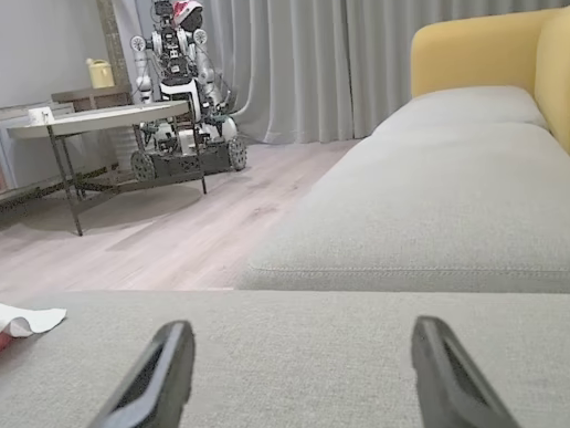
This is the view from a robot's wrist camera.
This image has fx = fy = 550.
- depth of pixel column 87, row 207: 2.9m.
- camera proximity pixel column 102, row 22 vs pixel column 2, row 243: Pixel column 2, row 243.
- depth order pixel column 66, row 97 vs pixel column 41, row 225 - farther: Pixel column 66, row 97.
- sensor-to-pixel column 477, row 170 distance: 1.0m.
- pixel column 477, row 170 to pixel column 66, row 97 dist: 2.7m.
- pixel column 41, row 225 ↔ pixel column 450, row 105 distance: 1.9m.
- estimated depth of pixel column 450, row 105: 2.1m.
